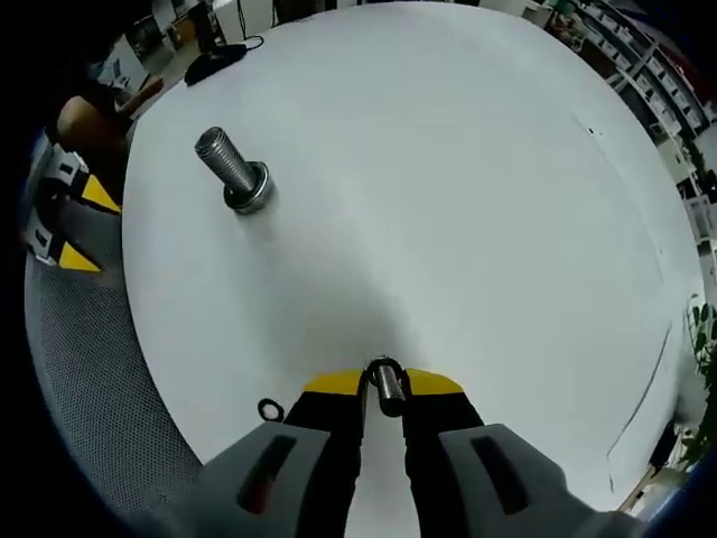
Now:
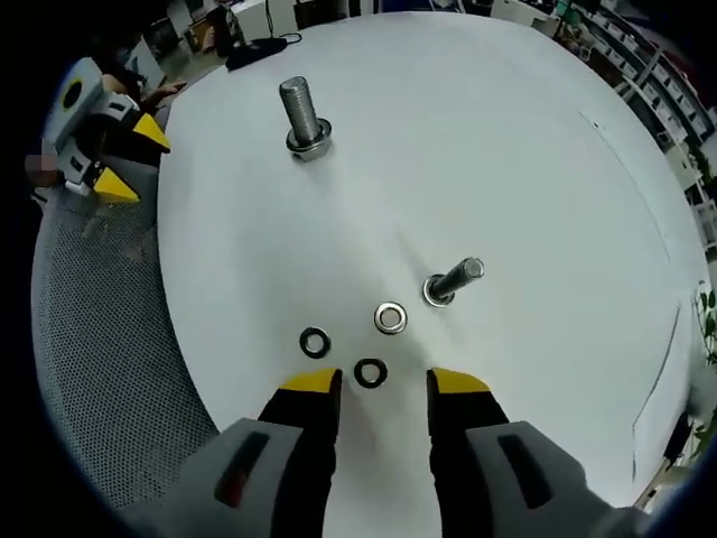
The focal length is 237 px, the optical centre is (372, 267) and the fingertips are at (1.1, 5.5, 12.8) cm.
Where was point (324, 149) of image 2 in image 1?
[264, 199]
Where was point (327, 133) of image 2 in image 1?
[265, 181]
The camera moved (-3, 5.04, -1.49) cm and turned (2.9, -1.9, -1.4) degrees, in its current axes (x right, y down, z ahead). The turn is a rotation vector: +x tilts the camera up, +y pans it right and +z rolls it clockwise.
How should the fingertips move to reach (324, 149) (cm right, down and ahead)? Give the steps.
Match in image 1: (264, 199)
Lens distortion: too large to triangulate
Depth by eye ≈ 16.6 cm
Right of the camera ≈ -3.8 cm
Down from the camera ≈ -9.2 cm
Offset = (right, down, depth) - fingertips = (-3.8, -9.2, 16.6) - (1.1, 5.5, 12.8) = (-4.9, -14.7, 3.8) cm
If I closed now, would that point be between the fingertips? no
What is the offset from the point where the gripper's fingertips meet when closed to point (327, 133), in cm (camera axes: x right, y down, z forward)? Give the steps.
Match in image 1: (265, 181)
Lens distortion: too large to triangulate
Depth by eye ≈ 15.7 cm
Right of the camera ≈ -3.4 cm
Down from the camera ≈ -10.1 cm
Offset = (right, down, depth) - fingertips = (-3.4, -10.1, 15.7) - (1.1, 5.5, 12.8) = (-4.5, -15.6, 2.9) cm
If I closed now, would that point be between the fingertips? no
